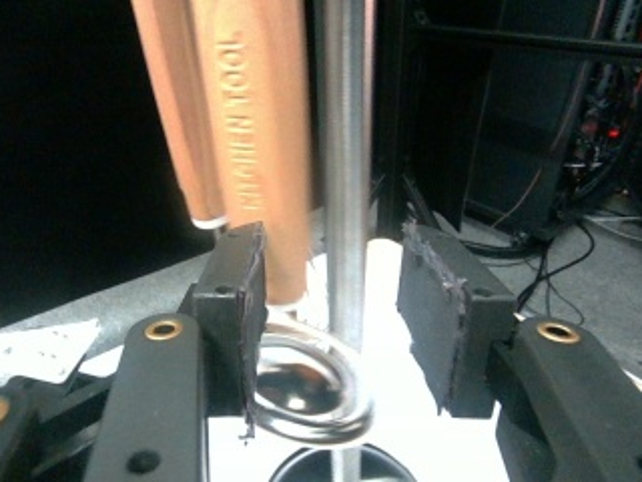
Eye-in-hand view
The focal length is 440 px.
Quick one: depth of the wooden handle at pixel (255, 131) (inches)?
4.7 in
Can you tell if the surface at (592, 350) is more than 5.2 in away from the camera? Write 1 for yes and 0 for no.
0
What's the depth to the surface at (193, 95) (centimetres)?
13.5 cm
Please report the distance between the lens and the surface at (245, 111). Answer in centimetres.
11.7 cm
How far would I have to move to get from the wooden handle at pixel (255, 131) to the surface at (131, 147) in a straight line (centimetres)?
117.3 cm
